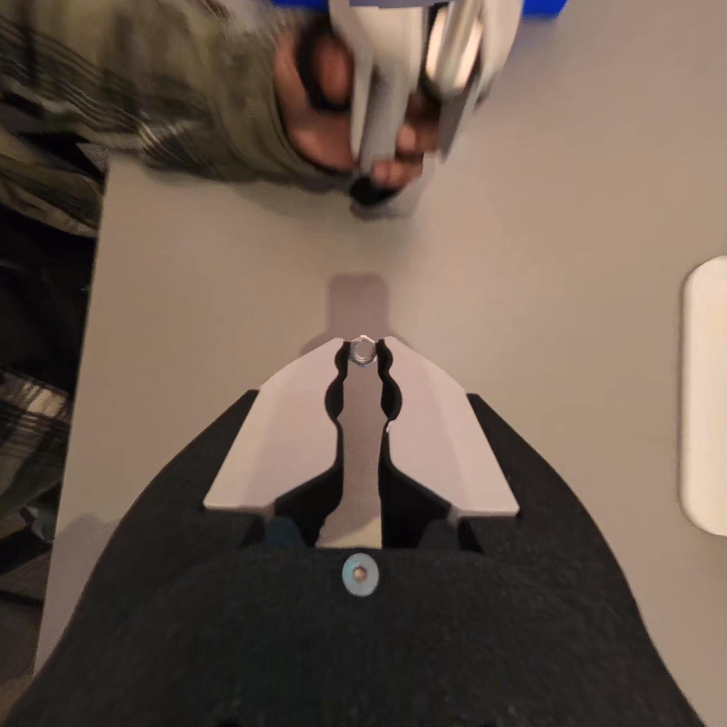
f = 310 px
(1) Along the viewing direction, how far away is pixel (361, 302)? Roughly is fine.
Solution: 27 centimetres
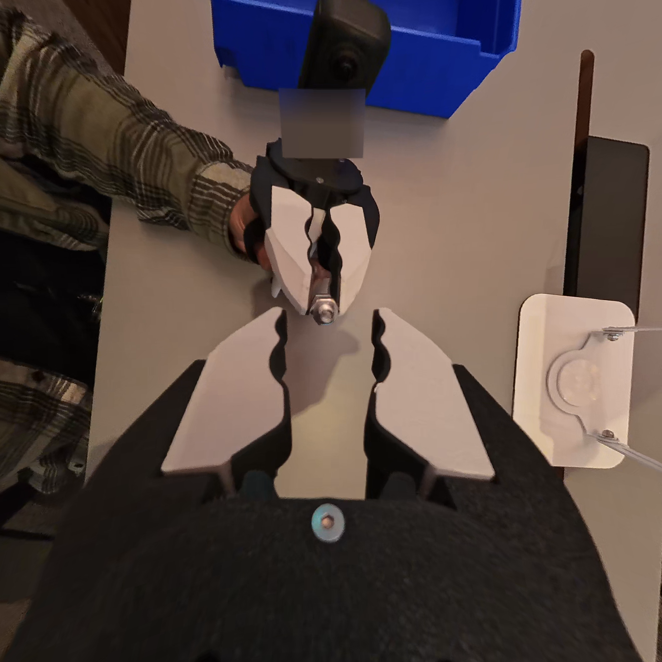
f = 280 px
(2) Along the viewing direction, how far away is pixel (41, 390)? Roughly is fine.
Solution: 31 centimetres
